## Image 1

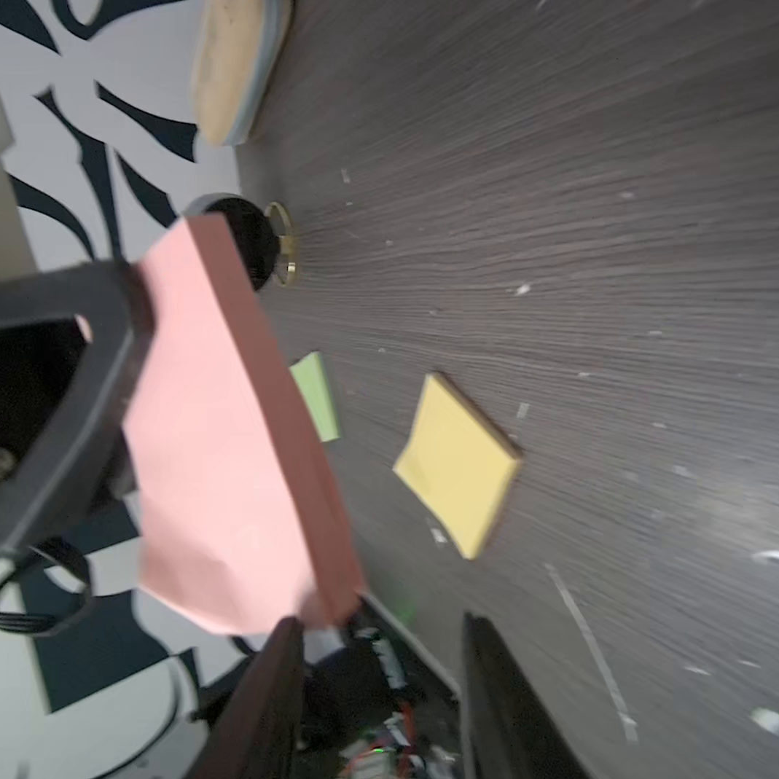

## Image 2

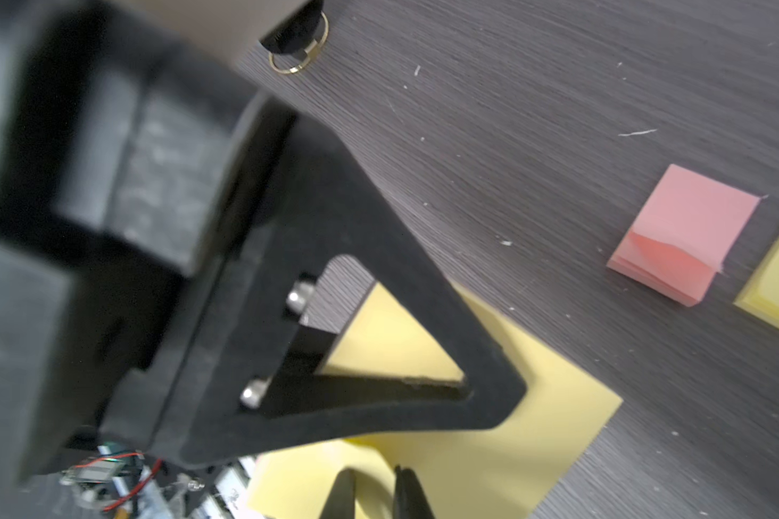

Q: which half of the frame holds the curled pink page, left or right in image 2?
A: right
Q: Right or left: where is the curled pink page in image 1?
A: left
